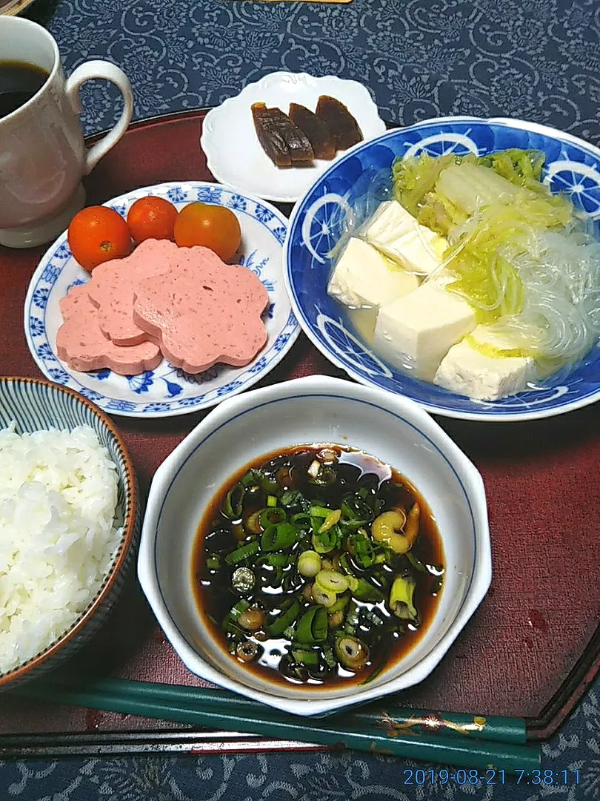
The longest measurement of the white plate with scalloped edge @ (245, 144) is around 9.6 centimetres.
The tofu cube @ (483, 373) appears at a camera distance of 41.5 centimetres.
The true width of the tofu cube @ (483, 373) is 4.1 centimetres.
The breadth of the pink sausage slice @ (204, 312) is about 6.1 centimetres.
